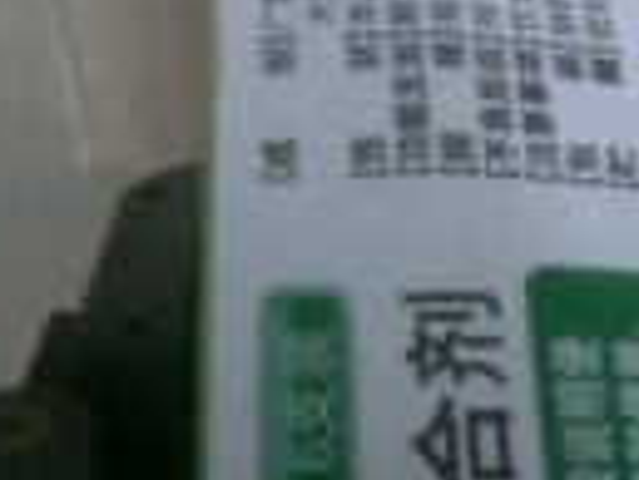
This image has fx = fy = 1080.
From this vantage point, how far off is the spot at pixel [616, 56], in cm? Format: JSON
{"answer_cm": 7.7}
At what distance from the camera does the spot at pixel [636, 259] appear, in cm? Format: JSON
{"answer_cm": 7.2}
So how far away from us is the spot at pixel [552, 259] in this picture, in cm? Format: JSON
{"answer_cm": 7.2}
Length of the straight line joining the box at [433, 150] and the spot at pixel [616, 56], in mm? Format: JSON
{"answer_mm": 16}
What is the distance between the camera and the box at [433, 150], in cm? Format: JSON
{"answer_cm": 7.3}
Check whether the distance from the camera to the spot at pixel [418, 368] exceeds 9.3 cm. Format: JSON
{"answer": false}
